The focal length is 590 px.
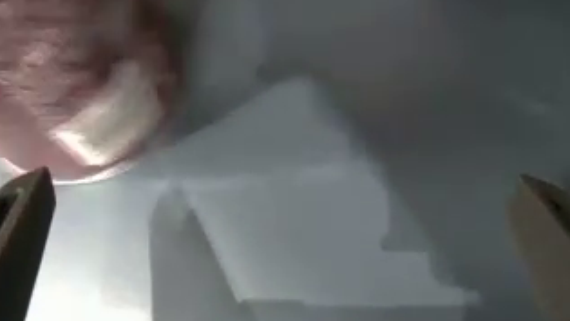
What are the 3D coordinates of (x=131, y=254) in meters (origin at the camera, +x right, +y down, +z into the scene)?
(-0.047, 0.029, 0.176)

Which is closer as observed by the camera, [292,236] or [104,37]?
[104,37]

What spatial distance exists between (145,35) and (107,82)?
0.024 m

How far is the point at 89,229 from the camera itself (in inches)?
6.99

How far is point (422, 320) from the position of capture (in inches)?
6.78

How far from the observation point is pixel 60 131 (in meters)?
0.136

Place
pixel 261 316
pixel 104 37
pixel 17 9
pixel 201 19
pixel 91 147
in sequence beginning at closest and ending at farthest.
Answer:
pixel 17 9 → pixel 104 37 → pixel 91 147 → pixel 261 316 → pixel 201 19

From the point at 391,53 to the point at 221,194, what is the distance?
0.070 meters

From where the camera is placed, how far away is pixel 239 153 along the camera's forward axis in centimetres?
18.4

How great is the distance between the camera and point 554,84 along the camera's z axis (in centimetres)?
19.1

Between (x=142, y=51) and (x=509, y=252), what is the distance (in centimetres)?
12.0

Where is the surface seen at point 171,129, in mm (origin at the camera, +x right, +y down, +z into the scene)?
(-36, -10, 186)

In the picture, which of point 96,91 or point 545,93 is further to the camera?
point 545,93

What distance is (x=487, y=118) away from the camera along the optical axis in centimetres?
18.8

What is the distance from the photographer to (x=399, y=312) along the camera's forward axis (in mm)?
173

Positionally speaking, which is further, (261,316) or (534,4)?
(534,4)

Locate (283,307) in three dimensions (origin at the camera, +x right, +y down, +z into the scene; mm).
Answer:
(-1, 44, 172)

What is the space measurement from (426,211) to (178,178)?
0.250 feet

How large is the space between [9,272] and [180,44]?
0.379ft

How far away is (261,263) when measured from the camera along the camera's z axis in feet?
0.575

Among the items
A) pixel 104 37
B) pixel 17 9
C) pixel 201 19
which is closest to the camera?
pixel 17 9

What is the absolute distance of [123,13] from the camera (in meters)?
0.133
